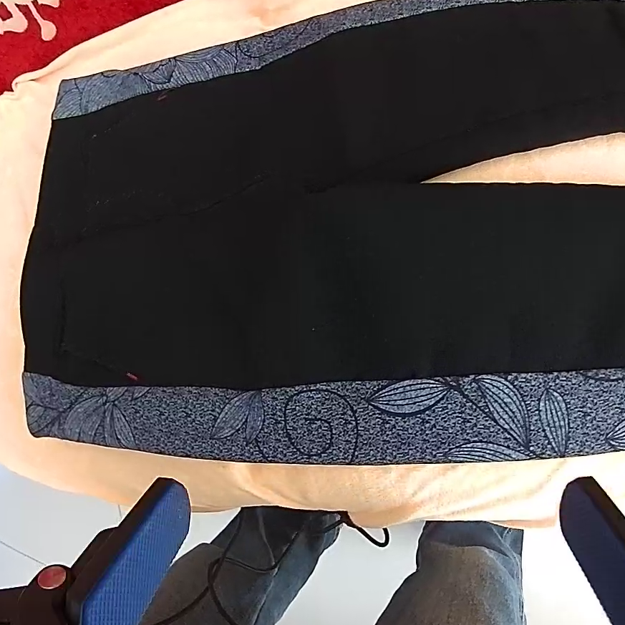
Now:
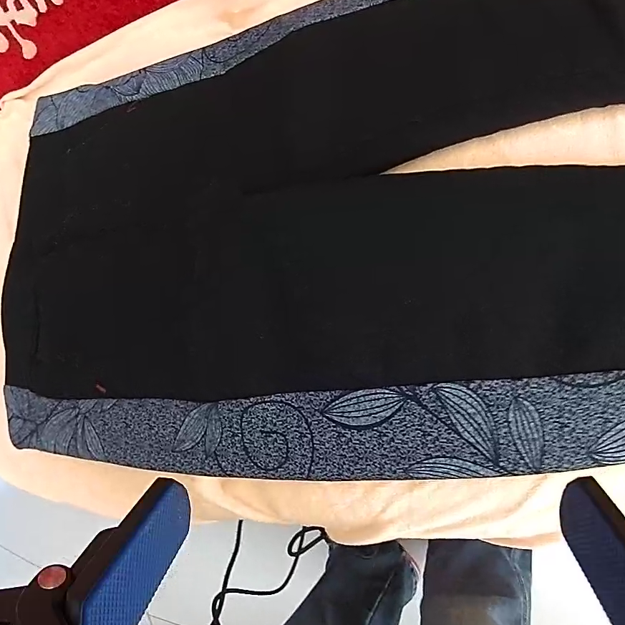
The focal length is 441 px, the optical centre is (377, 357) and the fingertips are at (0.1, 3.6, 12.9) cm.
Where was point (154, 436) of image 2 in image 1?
[191, 423]
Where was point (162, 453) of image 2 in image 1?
[199, 440]
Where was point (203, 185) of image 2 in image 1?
[243, 178]
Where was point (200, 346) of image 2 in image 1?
[243, 337]
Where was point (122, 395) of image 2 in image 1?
[156, 383]
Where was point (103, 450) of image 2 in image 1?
[134, 438]
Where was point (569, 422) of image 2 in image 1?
[591, 411]
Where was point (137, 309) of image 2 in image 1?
[174, 299]
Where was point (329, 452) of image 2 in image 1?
[373, 438]
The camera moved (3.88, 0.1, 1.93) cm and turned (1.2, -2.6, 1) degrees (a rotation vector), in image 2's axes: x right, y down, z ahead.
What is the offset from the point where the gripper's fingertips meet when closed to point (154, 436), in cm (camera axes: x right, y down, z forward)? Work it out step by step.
Same point in image 1: (191, 423)
Lens distortion: too large to triangulate
Depth by eye ≈ 28.4 cm
Right of the camera ≈ -16.0 cm
Down from the camera ≈ 5.6 cm
Offset = (right, down, depth) − fingertips = (-16.0, 5.6, 28.4) − (0.1, 3.6, 12.9) = (-16.1, 2.0, 15.5) cm
Is that point where the fingertips would close? no
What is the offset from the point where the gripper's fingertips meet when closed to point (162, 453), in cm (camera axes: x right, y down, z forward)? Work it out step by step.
Same point in image 1: (199, 440)
Lens distortion: too large to triangulate
Depth by eye ≈ 28.2 cm
Right of the camera ≈ -15.3 cm
Down from the camera ≈ 6.8 cm
Offset = (right, down, depth) − fingertips = (-15.3, 6.8, 28.2) − (0.1, 3.6, 12.9) = (-15.4, 3.2, 15.3) cm
Is that point where the fingertips would close? no
